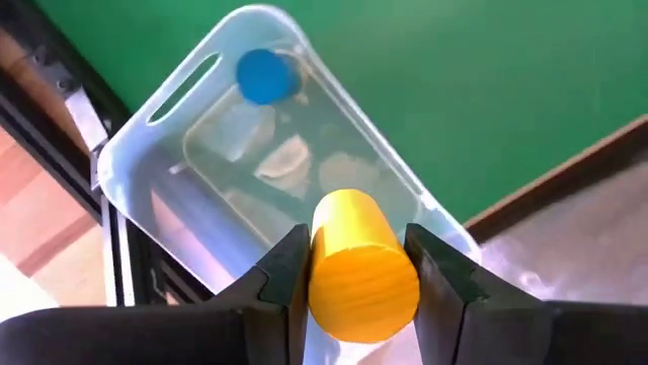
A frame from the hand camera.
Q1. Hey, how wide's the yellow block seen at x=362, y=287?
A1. roughly 2.5 cm

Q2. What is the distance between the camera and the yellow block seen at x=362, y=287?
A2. roughly 8.2 cm

